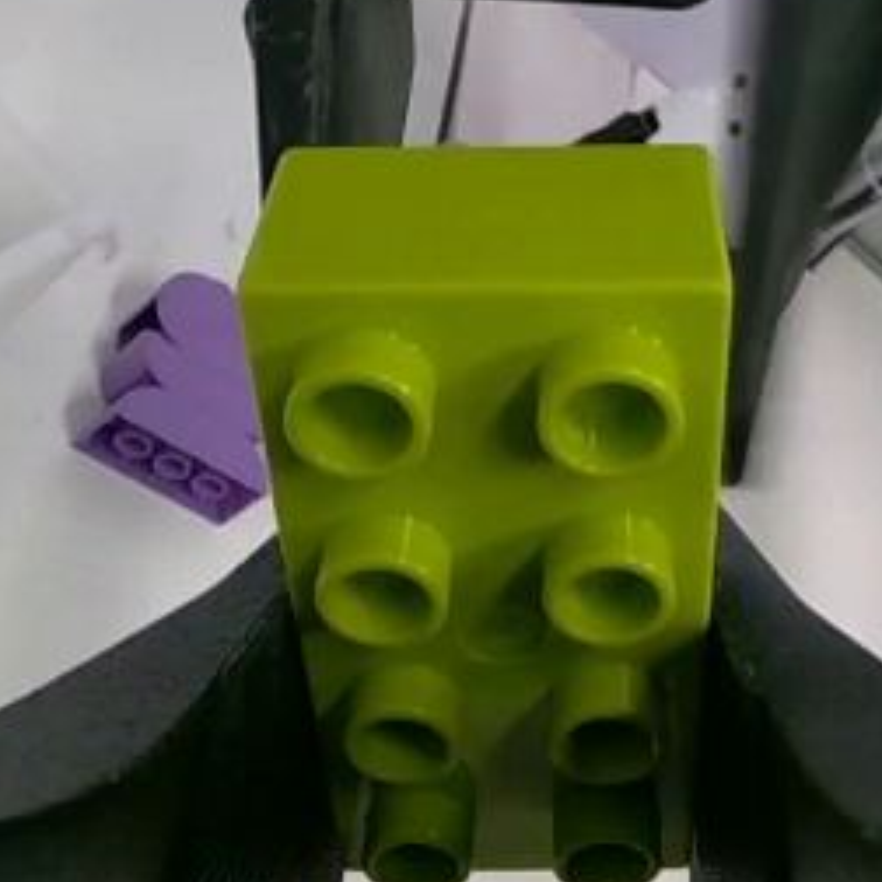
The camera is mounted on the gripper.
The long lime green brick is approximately 1.2 inches in width.
